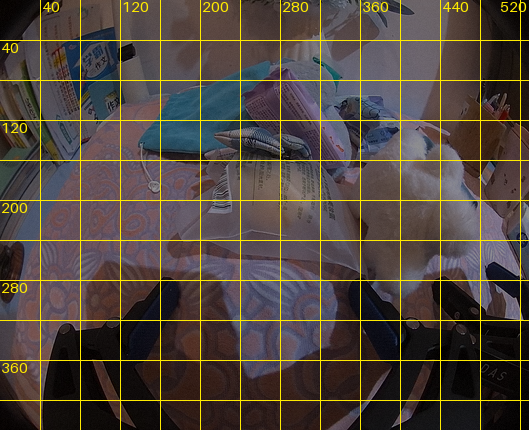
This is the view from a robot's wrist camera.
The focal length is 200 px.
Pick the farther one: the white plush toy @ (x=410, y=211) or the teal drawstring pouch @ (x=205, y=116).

The teal drawstring pouch

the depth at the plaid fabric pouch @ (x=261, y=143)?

0.092 metres

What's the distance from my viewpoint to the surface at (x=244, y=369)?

0.080 metres

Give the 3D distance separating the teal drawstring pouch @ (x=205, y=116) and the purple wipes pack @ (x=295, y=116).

0.097 metres

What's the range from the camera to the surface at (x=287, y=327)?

0.094 metres

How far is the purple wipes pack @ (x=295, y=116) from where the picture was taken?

0.109 metres

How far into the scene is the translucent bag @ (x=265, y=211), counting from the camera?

0.086 metres

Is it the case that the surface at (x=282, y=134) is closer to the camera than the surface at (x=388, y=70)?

Yes

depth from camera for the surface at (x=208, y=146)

0.154 metres

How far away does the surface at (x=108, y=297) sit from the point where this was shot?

0.095 metres

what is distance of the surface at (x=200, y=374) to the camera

0.076 metres

